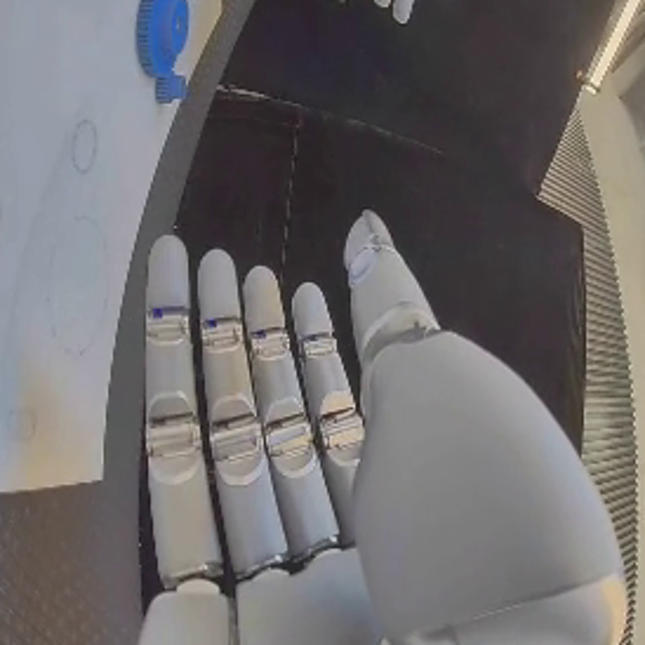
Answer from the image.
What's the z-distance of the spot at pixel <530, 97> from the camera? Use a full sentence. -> Judging by eye, the spot at pixel <530, 97> is 839 mm from the camera.
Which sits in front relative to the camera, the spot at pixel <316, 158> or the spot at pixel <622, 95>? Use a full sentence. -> Comparing how far the spot at pixel <316, 158> and the spot at pixel <622, 95> are from the camera, the nearer is the spot at pixel <316, 158>.
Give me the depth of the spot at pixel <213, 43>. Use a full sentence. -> The estimated depth of the spot at pixel <213, 43> from the camera is 312 mm.
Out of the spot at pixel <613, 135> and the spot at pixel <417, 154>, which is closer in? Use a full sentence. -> Between the spot at pixel <613, 135> and the spot at pixel <417, 154>, the one closer to the camera is the spot at pixel <417, 154>.
